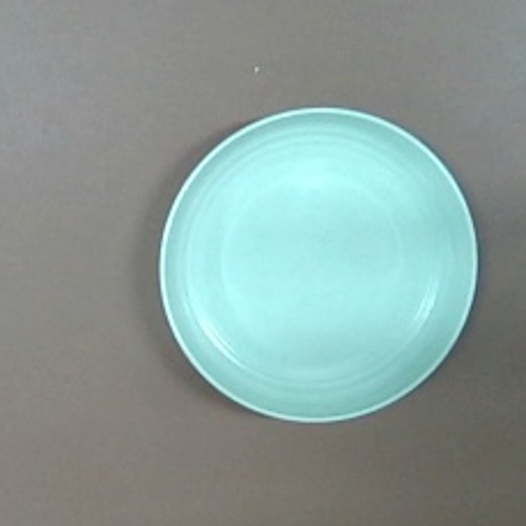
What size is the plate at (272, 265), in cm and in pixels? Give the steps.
Real size ≈ 18.4 cm
Endpoints: (161, 265), (476, 265)
Size in the image = 476 - 161 = 315 px
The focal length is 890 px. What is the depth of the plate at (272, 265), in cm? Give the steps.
Distance = focal length × real size / size in the image = 890 × 18.4 / 315 = 52.0 cm
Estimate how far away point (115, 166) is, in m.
0.54
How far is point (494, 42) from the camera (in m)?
0.52
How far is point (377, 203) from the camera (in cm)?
53.0
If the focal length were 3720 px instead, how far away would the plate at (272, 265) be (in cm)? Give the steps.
Distance = focal length × real size / size in the image = 3720 × 18.4 / 315 = 217.3 cm
